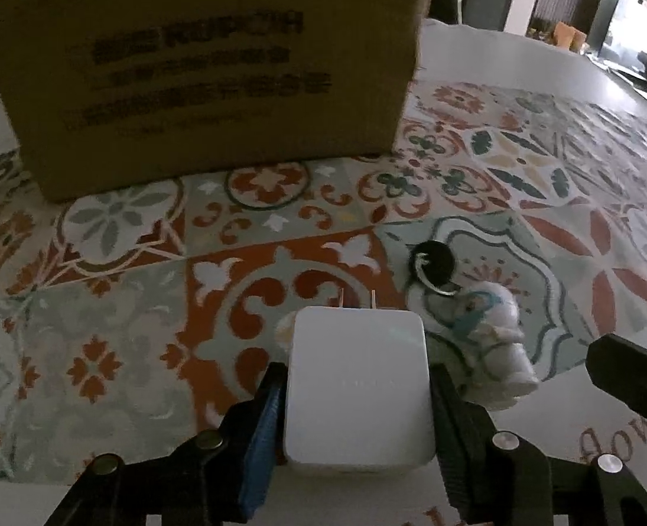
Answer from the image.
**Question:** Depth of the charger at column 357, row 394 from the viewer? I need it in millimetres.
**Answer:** 101 mm

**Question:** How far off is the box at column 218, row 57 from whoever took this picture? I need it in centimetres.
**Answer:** 14.9 cm

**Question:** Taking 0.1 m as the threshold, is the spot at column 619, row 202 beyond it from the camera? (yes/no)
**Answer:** yes

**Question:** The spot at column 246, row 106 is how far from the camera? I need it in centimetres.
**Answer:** 17.4 cm

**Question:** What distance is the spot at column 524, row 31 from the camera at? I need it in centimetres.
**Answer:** 198.6 cm

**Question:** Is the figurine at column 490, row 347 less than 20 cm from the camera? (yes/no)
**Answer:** yes

